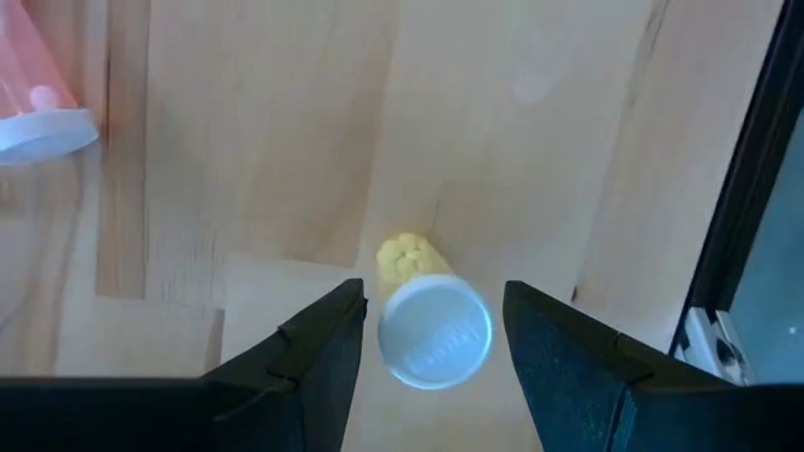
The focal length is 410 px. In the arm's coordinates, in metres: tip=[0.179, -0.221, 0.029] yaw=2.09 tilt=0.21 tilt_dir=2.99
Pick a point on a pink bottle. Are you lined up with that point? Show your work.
Pink bottle: at (48, 127)
Spot straight below the gripper: (442, 300)
Error right in the picture ≈ -0.107 m
Error up in the picture ≈ 0.046 m
Picture right, in the arm's axes = (cos(yaw), sin(yaw)) = (cos(2.09), sin(2.09)) = (-0.496, 0.868)
Picture up, in the arm's axes = (-sin(yaw), cos(yaw)) = (-0.868, -0.496)
Move = error right × picture right + error up × picture up = -0.107 × (-0.496, 0.868) + 0.046 × (-0.868, -0.496) = (0.013, -0.116) m
Goal = tip + move = (0.179, -0.221) + (0.013, -0.116) = (0.192, -0.337) m
Distance to move = √(0.013² + (-0.116)²) = 0.117 m
Lined up (within 0.02 m)? 0.117 ≥ 0.02, so no
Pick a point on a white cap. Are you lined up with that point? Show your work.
White cap: at (434, 333)
Spot straight below the gripper: (442, 300)
Error right in the picture ≈ -0.005 m
Error up in the picture ≈ -0.003 m
Picture right, in the arm's axes = (cos(yaw), sin(yaw)) = (cos(2.09), sin(2.09)) = (-0.496, 0.868)
Picture up, in the arm's axes = (-sin(yaw), cos(yaw)) = (-0.868, -0.496)
Move = error right × picture right + error up × picture up = -0.005 × (-0.496, 0.868) + (-0.003) × (-0.868, -0.496) = (0.005, -0.003) m
Goal = tip + move = (0.179, -0.221) + (0.005, -0.003) = (0.184, -0.224) m
Distance to move = √(0.005² + (-0.003)²) = 0.006 m
Lined up (within 0.02 m)? 0.006 < 0.02, so yes
